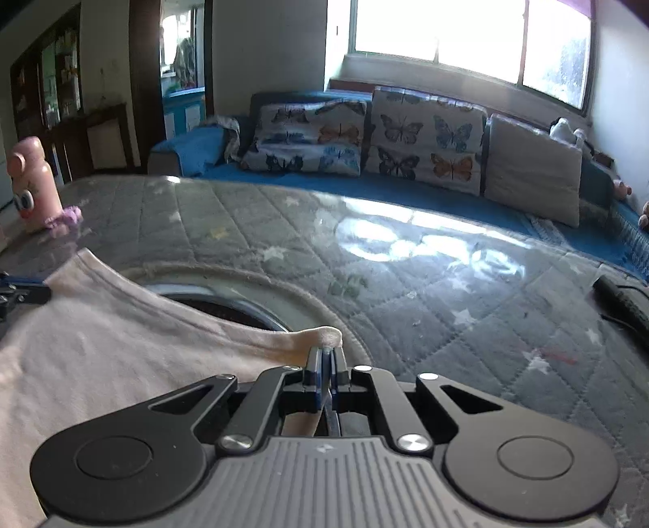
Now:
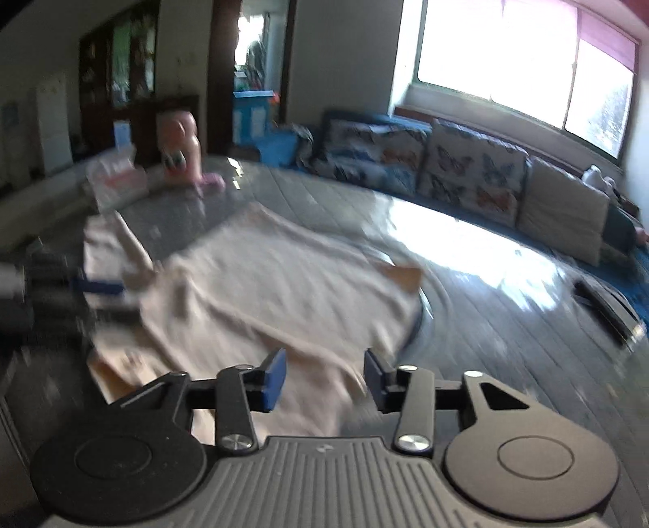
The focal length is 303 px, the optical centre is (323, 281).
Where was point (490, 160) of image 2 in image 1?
[443, 122]
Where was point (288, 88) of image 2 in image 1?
[213, 80]
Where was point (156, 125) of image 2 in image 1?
[88, 142]
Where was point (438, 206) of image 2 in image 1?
[390, 183]
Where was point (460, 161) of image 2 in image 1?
[410, 129]
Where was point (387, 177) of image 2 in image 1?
[328, 158]
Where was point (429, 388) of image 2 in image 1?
on the gripper
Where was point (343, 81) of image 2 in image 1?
[269, 61]
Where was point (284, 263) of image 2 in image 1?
[90, 357]
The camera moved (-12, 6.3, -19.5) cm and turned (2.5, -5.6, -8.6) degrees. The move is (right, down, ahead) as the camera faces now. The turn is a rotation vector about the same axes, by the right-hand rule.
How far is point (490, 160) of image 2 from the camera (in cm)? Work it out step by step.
Same point in image 1: (443, 122)
Lens distortion: too large to triangulate
Depth ≈ 144.5 cm
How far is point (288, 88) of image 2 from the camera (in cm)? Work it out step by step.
Same point in image 1: (213, 80)
Lens distortion: too large to triangulate
Depth ≈ 193.9 cm
